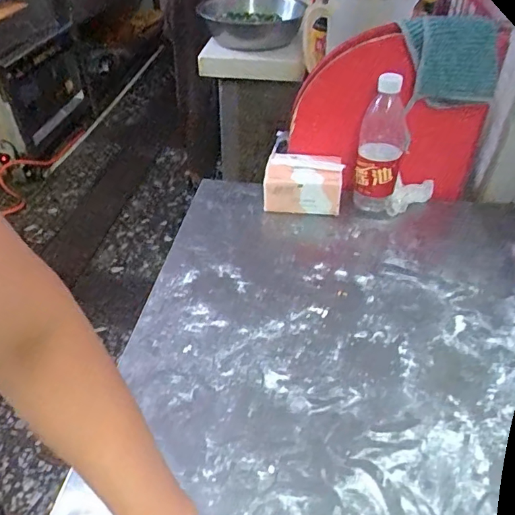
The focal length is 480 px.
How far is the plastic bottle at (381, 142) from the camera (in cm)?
74.4
